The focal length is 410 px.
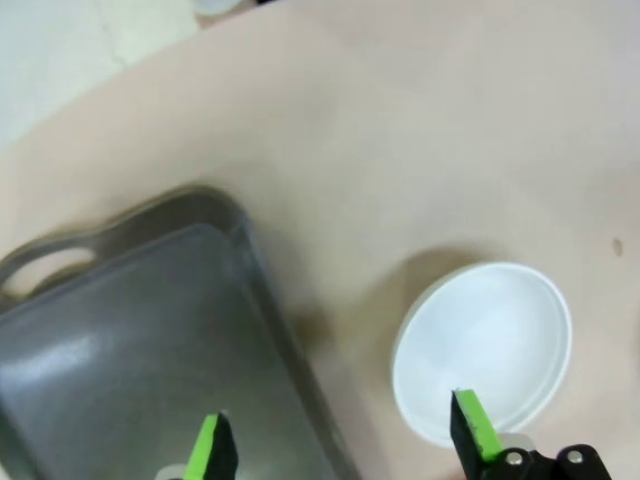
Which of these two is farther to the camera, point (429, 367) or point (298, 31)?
point (429, 367)

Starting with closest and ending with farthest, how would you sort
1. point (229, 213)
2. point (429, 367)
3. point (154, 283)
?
point (229, 213) → point (154, 283) → point (429, 367)

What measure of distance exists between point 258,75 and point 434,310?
0.181m

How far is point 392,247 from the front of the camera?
243 mm

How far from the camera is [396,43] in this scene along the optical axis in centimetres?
22.7

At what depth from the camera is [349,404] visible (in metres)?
0.256

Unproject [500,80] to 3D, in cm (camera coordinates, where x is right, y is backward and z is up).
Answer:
(11.7, -23.3, 10.4)

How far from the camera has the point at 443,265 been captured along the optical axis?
0.810 feet

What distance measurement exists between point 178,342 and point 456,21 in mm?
271

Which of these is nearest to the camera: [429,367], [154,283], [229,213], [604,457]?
[229,213]

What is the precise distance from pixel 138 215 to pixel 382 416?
0.665 feet

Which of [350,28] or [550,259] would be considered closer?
[350,28]

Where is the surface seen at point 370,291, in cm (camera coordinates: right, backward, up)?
(3.1, -24.6, -3.1)

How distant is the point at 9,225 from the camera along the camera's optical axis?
228 mm

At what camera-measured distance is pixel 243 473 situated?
25.6 centimetres

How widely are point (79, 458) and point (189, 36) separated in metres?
0.319

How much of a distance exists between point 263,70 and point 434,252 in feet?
0.497

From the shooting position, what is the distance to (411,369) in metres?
0.251

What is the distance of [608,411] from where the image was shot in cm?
27.5

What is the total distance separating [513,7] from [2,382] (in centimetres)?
47.3

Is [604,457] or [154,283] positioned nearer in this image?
[154,283]

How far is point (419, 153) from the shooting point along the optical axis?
23.7 centimetres

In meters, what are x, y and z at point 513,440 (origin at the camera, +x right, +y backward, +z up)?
(0.055, -0.096, -0.056)
